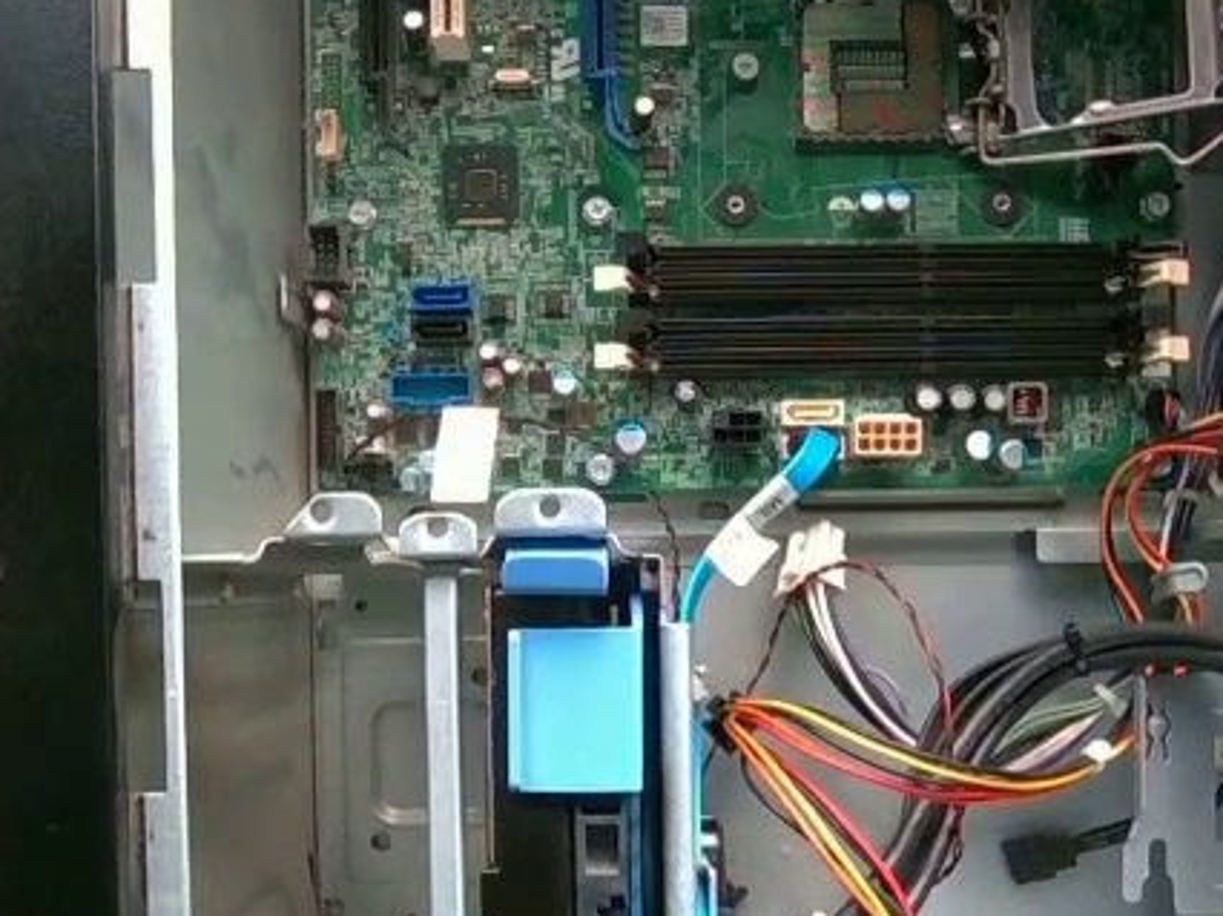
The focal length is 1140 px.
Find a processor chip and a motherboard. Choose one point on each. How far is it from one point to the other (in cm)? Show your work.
Processor chip: pixel (877, 67), depth ≈ 31.4 cm
Motherboard: pixel (664, 199), depth ≈ 31.5 cm
Offset in the image plane ≈ 7.0 cm
Depth offset = 31.5 − 31.4 = 0.1 cm
Total distance = √(offset in the image plane² + depth offset²) = √(7.0² + 0.1²) = 7.0 cm
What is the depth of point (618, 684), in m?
0.179
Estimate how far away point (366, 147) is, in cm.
31.4
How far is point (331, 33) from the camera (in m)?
0.313
